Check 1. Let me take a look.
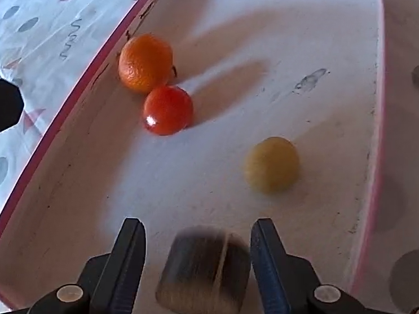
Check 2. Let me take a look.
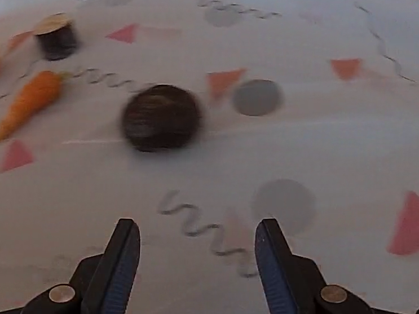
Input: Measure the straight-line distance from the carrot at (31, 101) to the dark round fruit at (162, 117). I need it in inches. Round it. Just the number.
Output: 4
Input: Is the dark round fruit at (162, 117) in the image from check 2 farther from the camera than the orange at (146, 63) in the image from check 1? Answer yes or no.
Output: no
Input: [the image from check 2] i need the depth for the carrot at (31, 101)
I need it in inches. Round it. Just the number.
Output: 8
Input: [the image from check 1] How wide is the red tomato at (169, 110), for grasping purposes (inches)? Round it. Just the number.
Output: 1
